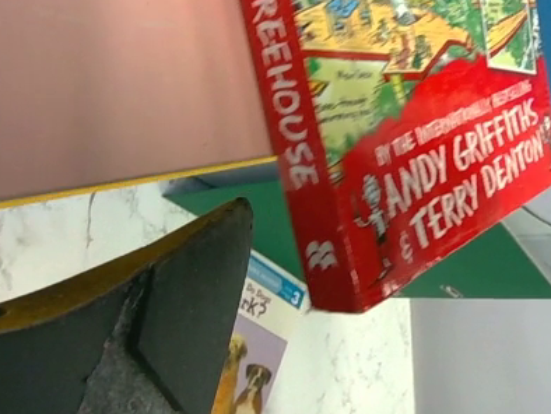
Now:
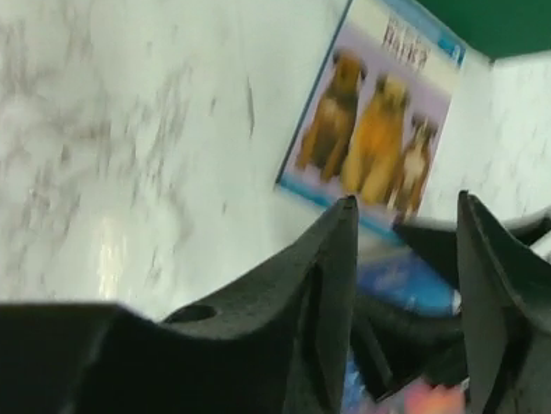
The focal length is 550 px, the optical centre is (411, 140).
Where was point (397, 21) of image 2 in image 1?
hidden
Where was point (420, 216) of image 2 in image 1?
out of view
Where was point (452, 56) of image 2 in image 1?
[291, 303]
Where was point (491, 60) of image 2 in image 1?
hidden
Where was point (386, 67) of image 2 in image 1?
hidden
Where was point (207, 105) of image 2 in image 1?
hidden
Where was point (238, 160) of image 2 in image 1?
out of view
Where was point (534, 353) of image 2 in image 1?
on the gripper
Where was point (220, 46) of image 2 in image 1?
hidden
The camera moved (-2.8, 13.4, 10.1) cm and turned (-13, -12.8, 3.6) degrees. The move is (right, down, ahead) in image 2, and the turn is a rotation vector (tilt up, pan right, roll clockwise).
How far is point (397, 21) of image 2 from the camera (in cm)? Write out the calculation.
Same point in image 1: hidden, so can't triangulate
Estimated depth ≈ 54.3 cm
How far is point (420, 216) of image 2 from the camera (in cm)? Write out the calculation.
Same point in image 1: out of view, so can't triangulate
Estimated depth ≈ 56.2 cm
